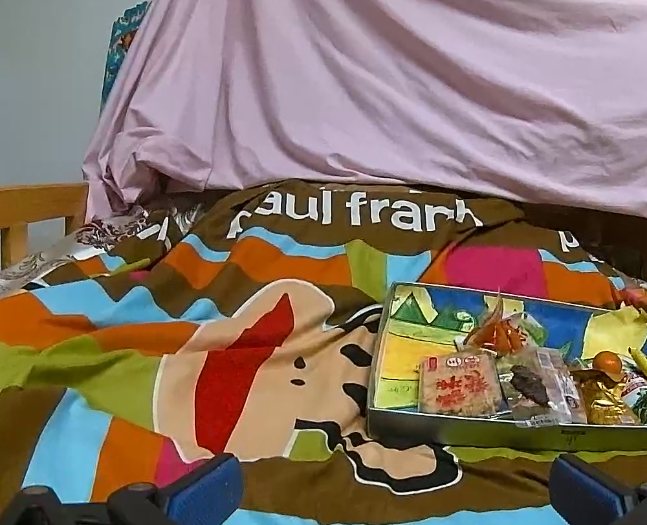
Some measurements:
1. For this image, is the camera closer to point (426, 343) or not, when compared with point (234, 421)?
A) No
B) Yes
A)
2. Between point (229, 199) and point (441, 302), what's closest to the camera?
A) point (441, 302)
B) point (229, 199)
A)
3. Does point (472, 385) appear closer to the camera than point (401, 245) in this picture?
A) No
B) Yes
B)
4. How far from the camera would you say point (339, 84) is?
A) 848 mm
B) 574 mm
A)
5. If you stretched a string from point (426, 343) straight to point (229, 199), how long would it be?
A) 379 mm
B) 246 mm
A)
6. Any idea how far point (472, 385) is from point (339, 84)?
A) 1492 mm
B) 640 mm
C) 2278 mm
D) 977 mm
B)
